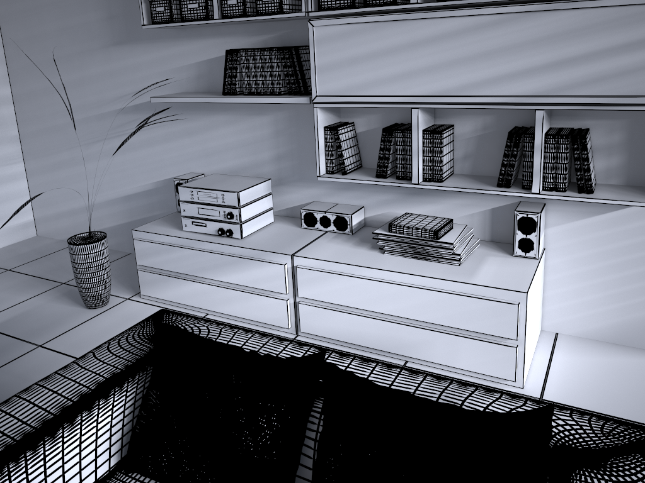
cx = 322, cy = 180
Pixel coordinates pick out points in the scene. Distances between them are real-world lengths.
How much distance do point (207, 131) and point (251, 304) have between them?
1.22 metres

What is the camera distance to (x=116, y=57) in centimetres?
384

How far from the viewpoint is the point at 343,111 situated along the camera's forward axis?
3.09m

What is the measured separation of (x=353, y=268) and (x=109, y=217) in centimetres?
240

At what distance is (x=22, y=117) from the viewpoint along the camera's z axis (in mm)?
4489

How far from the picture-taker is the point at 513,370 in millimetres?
2368

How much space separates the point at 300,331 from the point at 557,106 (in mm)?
1643

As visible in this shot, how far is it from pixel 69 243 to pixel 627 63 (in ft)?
9.68

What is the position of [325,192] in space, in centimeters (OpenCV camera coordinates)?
(2, 7, 328)

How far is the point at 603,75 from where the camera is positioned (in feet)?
7.20

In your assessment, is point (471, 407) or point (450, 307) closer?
point (471, 407)

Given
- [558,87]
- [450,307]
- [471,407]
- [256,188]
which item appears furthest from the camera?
[256,188]

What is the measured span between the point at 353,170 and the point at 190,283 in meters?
1.14

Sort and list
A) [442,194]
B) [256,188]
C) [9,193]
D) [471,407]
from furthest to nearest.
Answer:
[9,193] → [256,188] → [442,194] → [471,407]

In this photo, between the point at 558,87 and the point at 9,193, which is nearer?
the point at 558,87

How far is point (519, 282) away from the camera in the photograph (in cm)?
238

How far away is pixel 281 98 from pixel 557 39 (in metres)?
1.37

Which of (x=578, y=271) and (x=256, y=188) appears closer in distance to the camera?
(x=578, y=271)

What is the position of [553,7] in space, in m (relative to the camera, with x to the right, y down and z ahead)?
(0.92, -0.69, 2.21)

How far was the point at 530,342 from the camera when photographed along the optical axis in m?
2.50

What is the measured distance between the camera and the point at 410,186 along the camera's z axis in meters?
2.71

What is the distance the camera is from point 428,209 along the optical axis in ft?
9.85

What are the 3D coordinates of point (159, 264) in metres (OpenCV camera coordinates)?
(-0.96, 0.50, 3.27)
